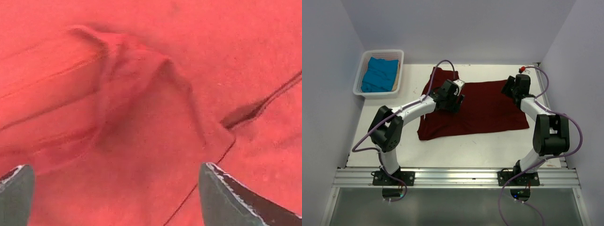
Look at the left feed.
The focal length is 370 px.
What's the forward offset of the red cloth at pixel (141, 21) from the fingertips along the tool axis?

Looks like 3.7 in.

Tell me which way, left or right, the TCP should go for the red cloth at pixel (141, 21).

That's right.

